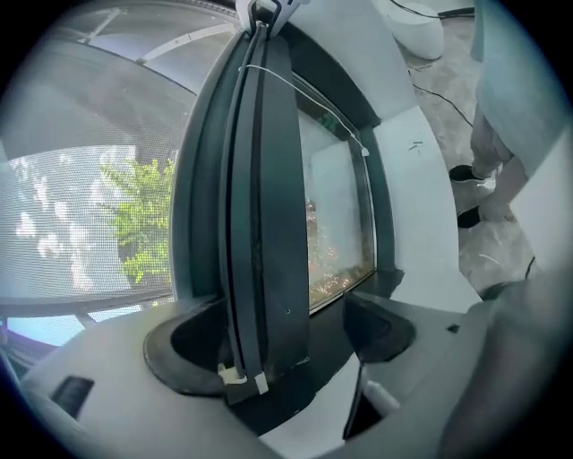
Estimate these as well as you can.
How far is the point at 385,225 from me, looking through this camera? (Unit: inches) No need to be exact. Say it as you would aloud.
twenty inches
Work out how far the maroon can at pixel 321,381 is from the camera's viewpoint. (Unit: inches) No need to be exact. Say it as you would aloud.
not found
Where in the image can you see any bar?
264,223
